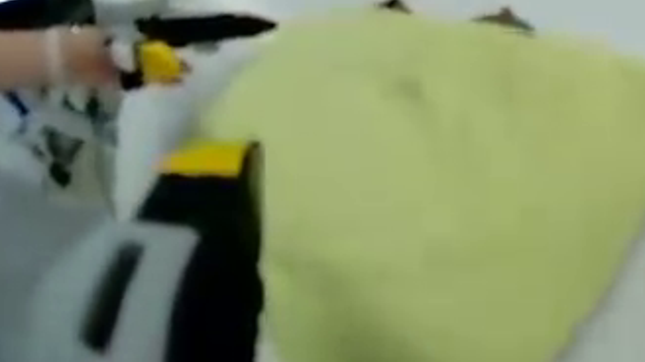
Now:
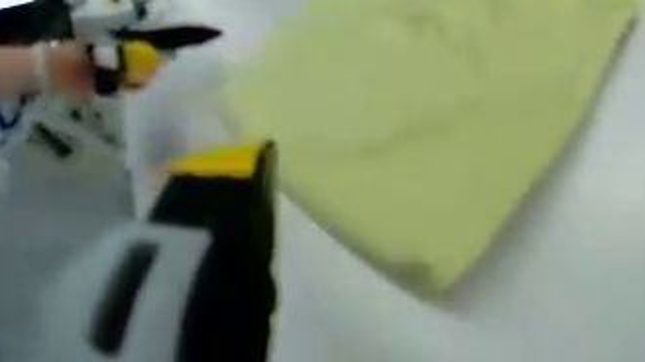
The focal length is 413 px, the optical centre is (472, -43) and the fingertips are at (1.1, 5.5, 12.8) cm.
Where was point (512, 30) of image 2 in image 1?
[534, 131]
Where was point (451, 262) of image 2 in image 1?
out of view
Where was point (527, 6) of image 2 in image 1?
[552, 97]
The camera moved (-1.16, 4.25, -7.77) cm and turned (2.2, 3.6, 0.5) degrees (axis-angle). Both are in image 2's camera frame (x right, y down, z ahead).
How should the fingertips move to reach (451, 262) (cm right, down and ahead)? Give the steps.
Same point in image 1: out of view, so can't triangulate
Estimated depth ≈ 14.3 cm
Right of the camera ≈ -0.9 cm
Down from the camera ≈ 13.2 cm
From the fingertips = (right, down, depth) - fingertips = (-0.9, 13.2, 14.3) - (1.1, 5.5, 12.8) = (-2.0, 7.7, 1.5) cm
Would closing now pinch that exact spot? no
